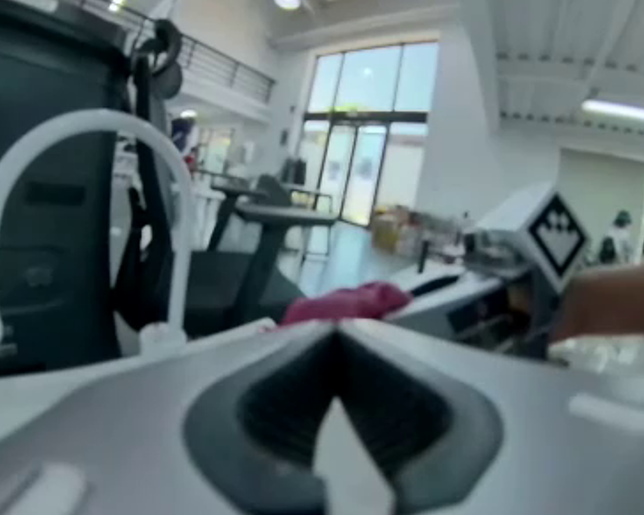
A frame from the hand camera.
Question: Estimate the distance from the camera to the held pink towel @ 347,305. (in m)
Answer: The z-distance from the camera to the held pink towel @ 347,305 is 0.19 meters.

Question: How far is the spot at 273,153 beyond the spot at 368,119 as seen from the camera? (in m)
Answer: The camera's distance to the spot at 273,153 is greater than its distance to the spot at 368,119 by 1.12 meters.

Question: How far away does the spot at 457,124 sit from the point where this was shot? (in m)
Answer: The depth at the spot at 457,124 is 3.86 meters.

